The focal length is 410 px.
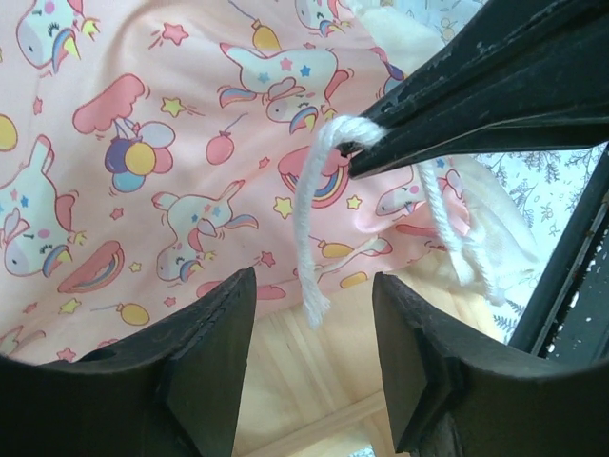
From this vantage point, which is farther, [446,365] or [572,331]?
[572,331]

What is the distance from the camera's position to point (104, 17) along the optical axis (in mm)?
143

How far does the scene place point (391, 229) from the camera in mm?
191

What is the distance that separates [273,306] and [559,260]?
0.27 meters

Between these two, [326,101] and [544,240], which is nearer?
[326,101]

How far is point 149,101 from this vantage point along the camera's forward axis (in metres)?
0.17

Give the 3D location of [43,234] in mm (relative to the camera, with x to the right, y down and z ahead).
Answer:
(-103, 2, 165)

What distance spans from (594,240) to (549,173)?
0.07 meters

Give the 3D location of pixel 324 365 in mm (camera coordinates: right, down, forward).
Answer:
(12, 85, 255)

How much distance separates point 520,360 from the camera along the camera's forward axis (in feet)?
0.23

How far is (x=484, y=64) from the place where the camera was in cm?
8.4

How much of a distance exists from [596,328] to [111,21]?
424 mm

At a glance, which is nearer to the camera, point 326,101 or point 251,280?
point 251,280

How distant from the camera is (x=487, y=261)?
0.16 m

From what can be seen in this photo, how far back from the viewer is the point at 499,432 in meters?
0.05

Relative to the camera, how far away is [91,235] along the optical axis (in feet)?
0.61

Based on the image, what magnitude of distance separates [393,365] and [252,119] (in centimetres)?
12.6
